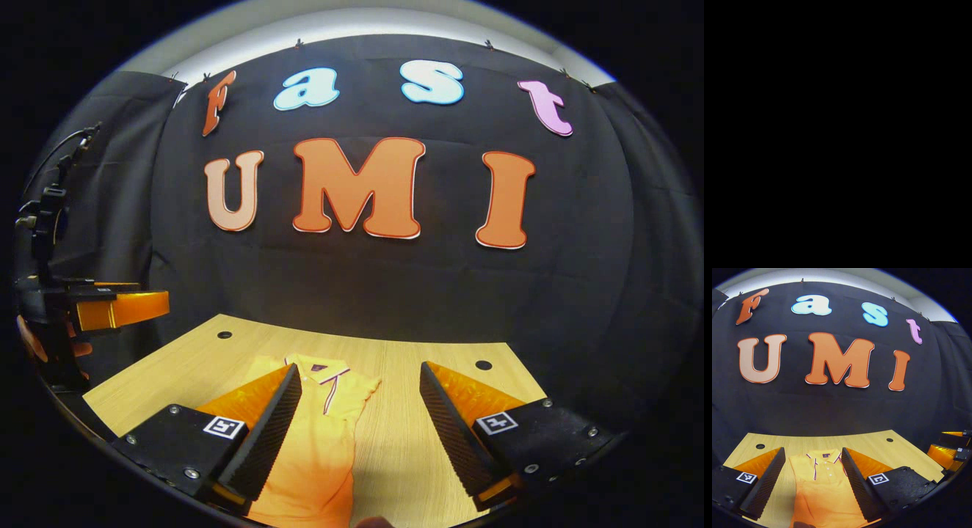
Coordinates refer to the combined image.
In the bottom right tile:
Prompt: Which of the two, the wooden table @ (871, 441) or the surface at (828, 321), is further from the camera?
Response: the wooden table @ (871, 441)

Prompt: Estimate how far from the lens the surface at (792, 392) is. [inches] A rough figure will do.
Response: about 22 in

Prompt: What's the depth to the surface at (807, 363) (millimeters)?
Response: about 545 mm

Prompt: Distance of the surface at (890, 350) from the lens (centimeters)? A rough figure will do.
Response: about 66 cm

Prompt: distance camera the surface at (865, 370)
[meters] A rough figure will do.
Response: about 0.63 m

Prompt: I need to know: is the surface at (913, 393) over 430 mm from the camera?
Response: yep

